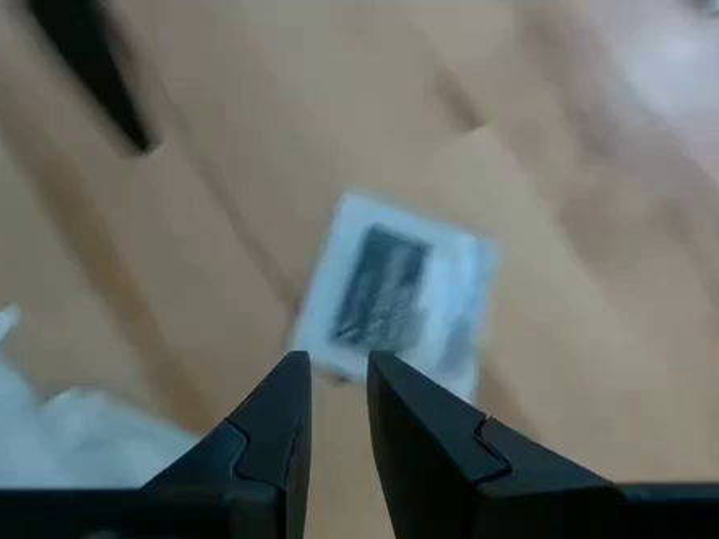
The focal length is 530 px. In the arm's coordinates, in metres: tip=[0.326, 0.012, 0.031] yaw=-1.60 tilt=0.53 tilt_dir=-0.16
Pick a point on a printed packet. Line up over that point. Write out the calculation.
Printed packet: pixel (409, 301)
Where the gripper would land: (328, 379)
Offset right in the picture ≈ 0.024 m
Offset up in the picture ≈ 0.023 m
Picture right, in the arm's axes = (cos(yaw), sin(yaw)) = (cos(-1.60), sin(-1.60)) = (-0.029, -1.000)
Picture up, in the arm's axes = (-sin(yaw), cos(yaw)) = (1.000, -0.029)
Move = offset right × picture right + offset up × picture up = 0.024 × (-0.029, -1.000) + 0.023 × (1.000, -0.029) = (0.022, -0.025) m
Target = tip + move = (0.326, 0.012) + (0.022, -0.025) = (0.348, -0.013) m
Distance to move = √(0.022² + (-0.025)²) = 0.033 m
Lined up before moving (within 0.02 m)? 0.033 ≥ 0.02, so no
